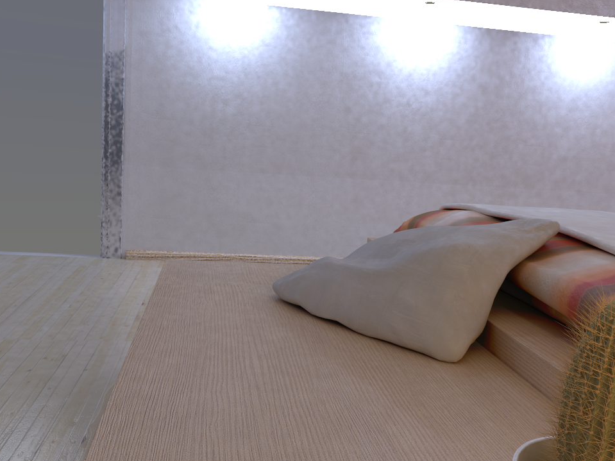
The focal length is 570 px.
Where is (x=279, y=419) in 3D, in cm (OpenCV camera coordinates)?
(-4, 25, 74)

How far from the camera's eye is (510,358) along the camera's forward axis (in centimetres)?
98

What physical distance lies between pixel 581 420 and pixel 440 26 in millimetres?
2897

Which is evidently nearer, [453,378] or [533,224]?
[453,378]

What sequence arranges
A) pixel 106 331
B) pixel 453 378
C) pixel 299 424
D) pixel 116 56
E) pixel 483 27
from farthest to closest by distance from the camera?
1. pixel 483 27
2. pixel 116 56
3. pixel 106 331
4. pixel 453 378
5. pixel 299 424

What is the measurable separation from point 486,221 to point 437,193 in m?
1.65

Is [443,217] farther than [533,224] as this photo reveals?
Yes

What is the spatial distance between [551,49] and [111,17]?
7.48 ft

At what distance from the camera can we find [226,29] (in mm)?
2806

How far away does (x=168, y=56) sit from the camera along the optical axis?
278 centimetres

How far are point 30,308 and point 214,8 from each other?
1.65 metres

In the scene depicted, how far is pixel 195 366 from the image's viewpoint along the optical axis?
0.89 meters

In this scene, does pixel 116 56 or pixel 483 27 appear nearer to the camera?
pixel 116 56

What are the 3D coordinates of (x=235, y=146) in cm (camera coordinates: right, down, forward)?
(-37, -43, 291)

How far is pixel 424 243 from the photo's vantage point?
45.8 inches

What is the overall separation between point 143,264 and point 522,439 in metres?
2.35

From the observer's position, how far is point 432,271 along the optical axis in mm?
1053

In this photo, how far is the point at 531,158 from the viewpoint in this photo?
3170 millimetres

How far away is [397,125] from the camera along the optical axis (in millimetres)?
3020

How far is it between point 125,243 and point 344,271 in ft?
6.57

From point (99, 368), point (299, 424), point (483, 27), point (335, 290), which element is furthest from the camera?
point (483, 27)

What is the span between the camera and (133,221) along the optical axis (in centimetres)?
289

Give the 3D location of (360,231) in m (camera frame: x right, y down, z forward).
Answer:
(0.28, 0.01, 3.08)
